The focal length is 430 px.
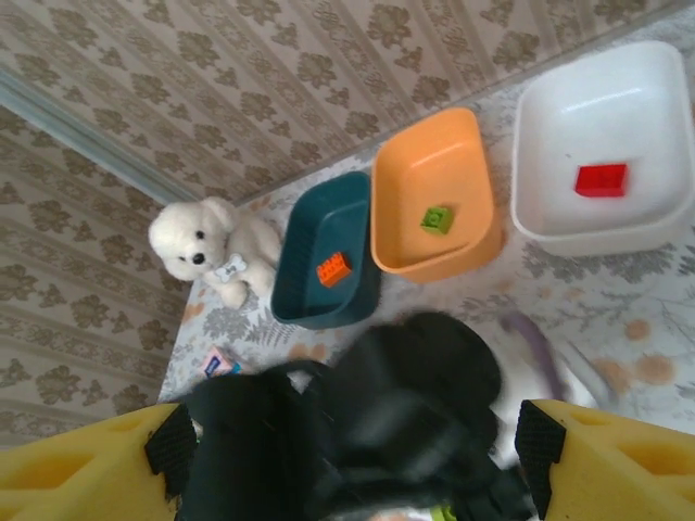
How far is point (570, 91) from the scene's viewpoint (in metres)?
0.526

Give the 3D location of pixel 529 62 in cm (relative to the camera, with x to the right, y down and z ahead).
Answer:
(27.6, -30.5, 64.8)

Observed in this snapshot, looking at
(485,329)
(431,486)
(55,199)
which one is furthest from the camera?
(55,199)

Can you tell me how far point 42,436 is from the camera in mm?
707

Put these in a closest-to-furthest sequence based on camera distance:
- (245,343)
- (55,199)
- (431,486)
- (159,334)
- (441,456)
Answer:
1. (441,456)
2. (431,486)
3. (245,343)
4. (55,199)
5. (159,334)

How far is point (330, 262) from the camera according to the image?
0.660 m

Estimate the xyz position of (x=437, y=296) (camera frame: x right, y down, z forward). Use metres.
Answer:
(0.111, 0.047, 0.545)

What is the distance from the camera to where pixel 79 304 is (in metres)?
0.801

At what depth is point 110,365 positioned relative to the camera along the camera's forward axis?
0.822 metres

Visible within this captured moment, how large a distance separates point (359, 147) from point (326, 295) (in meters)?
0.328

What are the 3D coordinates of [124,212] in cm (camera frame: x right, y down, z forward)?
(-49.3, -10.4, 91.6)

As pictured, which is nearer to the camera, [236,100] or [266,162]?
[236,100]

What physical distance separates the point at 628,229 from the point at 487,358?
275 millimetres

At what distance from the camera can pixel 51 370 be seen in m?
0.739

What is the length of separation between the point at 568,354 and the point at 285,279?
480mm

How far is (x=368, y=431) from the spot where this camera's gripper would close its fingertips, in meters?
0.082

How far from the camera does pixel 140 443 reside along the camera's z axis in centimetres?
7.2

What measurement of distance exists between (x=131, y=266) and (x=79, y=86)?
360mm

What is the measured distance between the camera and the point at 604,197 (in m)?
0.463

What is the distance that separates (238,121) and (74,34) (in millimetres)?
285

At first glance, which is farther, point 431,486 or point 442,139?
point 442,139

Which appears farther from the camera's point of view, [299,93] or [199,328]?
[199,328]

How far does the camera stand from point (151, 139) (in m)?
0.874

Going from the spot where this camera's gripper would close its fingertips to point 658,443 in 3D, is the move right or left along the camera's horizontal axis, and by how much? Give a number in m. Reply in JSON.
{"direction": "right", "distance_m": 0.051}

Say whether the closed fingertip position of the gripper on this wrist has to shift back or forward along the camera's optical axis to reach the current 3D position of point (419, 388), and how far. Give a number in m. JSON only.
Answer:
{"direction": "forward", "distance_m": 0.068}

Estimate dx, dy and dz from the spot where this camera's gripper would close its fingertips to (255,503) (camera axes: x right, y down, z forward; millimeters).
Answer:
(-40, 64, 78)

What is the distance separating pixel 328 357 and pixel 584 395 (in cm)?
41.8
